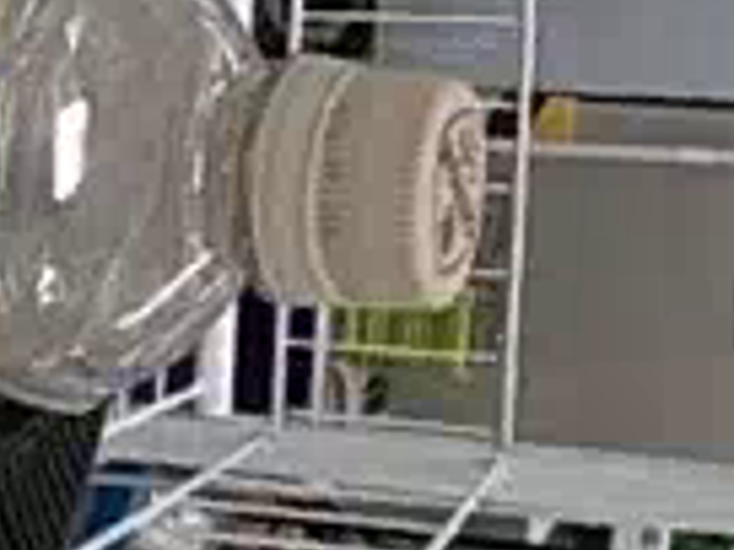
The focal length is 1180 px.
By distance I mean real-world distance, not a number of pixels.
**Question:** Distance from point (547, 310) to point (731, 62)?
**Answer:** 0.53 metres

**Question:** Distance from point (725, 266) to point (596, 56)?
**Answer:** 0.43 metres

**Question:** Distance from point (725, 115) to point (310, 466)?
**Answer:** 1.71 metres

**Question:** How far does the camera sit from point (596, 212)?
**Answer:** 1.99 metres from the camera.

